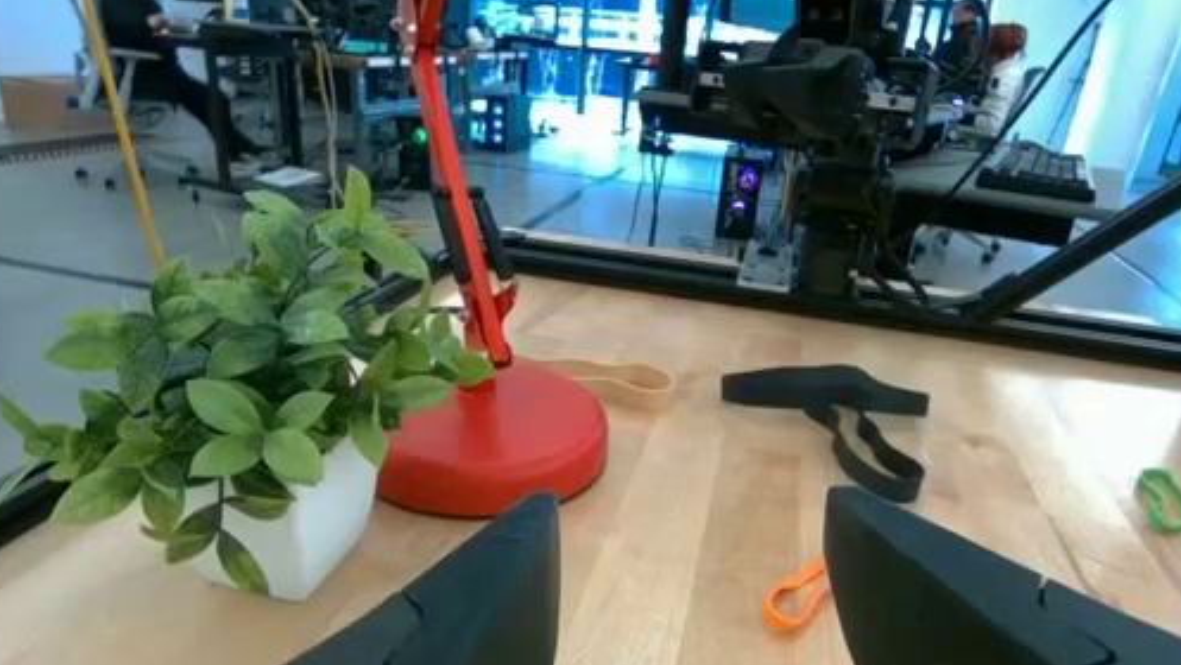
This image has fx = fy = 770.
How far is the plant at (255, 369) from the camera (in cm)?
25.5
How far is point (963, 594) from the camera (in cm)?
7.2
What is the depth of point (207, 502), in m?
0.270
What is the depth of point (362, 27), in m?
4.604
